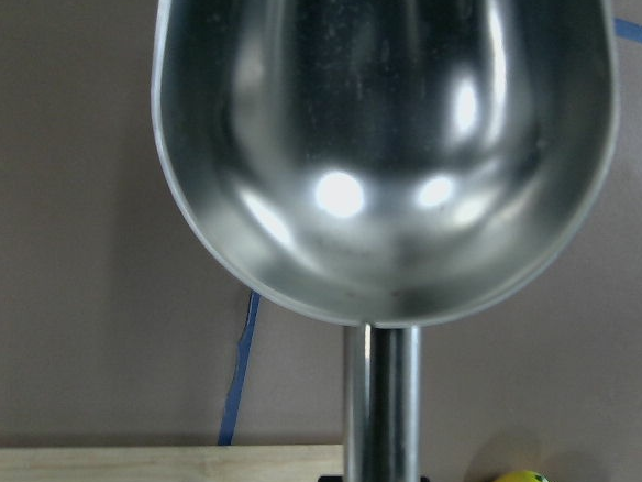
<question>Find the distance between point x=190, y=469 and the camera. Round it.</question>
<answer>Roughly 35 cm.</answer>
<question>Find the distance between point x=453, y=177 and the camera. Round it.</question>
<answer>Roughly 14 cm.</answer>
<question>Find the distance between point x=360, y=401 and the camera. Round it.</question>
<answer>Roughly 11 cm.</answer>
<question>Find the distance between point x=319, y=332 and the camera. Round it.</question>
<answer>Roughly 34 cm.</answer>
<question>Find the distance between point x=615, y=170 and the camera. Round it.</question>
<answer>Roughly 34 cm.</answer>
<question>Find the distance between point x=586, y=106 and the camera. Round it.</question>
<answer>Roughly 13 cm.</answer>
